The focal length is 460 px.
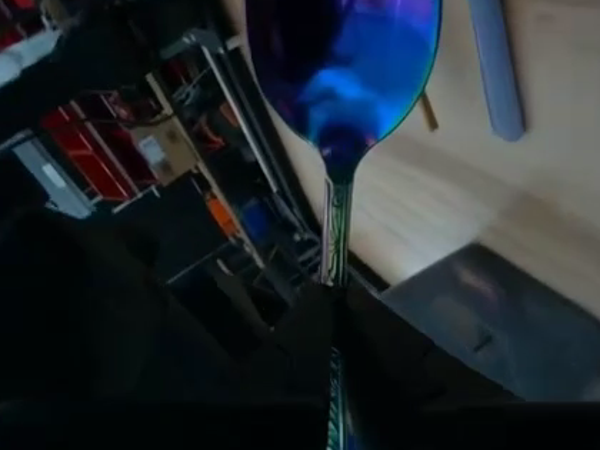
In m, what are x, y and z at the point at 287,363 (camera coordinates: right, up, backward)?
(-0.002, -0.020, -0.067)

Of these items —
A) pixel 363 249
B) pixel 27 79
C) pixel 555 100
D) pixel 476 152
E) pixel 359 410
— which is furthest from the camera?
pixel 363 249

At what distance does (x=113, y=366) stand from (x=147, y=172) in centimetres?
307.8

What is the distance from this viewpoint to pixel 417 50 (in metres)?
0.094

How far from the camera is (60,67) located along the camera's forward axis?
18.27 inches

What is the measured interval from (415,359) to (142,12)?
0.534 m

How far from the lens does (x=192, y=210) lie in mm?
3926

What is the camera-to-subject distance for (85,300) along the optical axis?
0.119m

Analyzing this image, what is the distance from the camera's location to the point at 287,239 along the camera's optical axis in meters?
3.405

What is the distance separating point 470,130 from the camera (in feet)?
0.897

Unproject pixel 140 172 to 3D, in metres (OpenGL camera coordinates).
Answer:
(-1.031, 0.342, -3.002)

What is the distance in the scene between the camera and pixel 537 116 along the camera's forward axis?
0.222m

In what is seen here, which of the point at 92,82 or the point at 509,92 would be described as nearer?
the point at 509,92

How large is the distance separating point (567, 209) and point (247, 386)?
0.768ft

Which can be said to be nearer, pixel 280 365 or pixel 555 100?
pixel 280 365

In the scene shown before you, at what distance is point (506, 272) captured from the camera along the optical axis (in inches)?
12.39

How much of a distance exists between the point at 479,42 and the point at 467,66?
0.092 feet

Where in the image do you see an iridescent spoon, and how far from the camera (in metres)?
[339, 53], 0.097 metres
